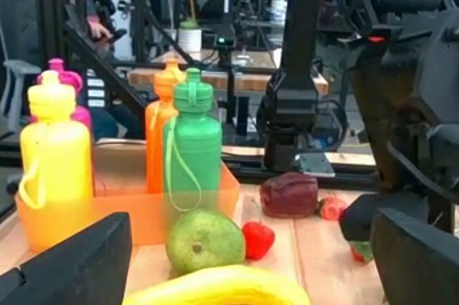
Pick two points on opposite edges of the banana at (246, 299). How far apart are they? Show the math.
Physical size ≈ 15.5 cm
Edge pixels: (134, 294), (309, 303)
Apparent size = √((309 - 134)² + (303 - 294)²) = 175 px
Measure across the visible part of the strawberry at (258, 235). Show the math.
Physical size ≈ 3.9 cm
Edge pixels: (256, 223), (262, 257)
Apparent size = √((262 - 256)² + (257 - 223)²) = 35 px
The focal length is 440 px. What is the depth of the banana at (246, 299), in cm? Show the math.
Distance from the camera = focal length × physical size / apparent size = 440 × 15.5 / 175 = 39.0 cm
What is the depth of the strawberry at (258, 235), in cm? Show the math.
Distance from the camera = focal length × physical size / apparent size = 440 × 3.9 / 35 = 49.0 cm
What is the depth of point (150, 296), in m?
0.379
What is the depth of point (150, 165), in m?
0.583
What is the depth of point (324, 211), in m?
0.591
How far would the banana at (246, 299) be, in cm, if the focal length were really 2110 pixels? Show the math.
Distance from the camera = focal length × physical size / apparent size = 2110 × 15.5 / 175 = 186.9 cm
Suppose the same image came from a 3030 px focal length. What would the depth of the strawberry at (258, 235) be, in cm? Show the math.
Distance from the camera = focal length × physical size / apparent size = 3030 × 3.9 / 35 = 337.6 cm
